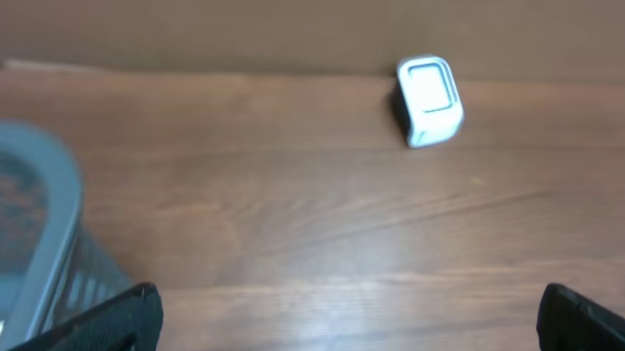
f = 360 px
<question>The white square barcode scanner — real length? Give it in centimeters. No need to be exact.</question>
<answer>In real life, the white square barcode scanner is about 15 cm long.</answer>
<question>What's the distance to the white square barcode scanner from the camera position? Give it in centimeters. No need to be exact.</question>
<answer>The distance between the lens and the white square barcode scanner is 58 cm.</answer>
